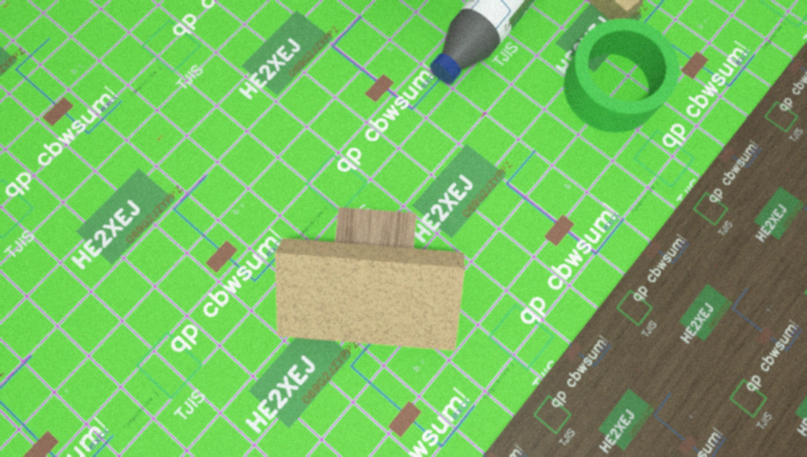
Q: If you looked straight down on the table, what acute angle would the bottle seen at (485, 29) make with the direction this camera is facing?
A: about 38 deg
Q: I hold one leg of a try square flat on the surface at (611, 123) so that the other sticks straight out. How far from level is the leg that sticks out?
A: about 0 deg
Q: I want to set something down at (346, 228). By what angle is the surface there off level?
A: about 0 deg
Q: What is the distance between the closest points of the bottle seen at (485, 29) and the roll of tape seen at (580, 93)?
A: about 65 millimeters
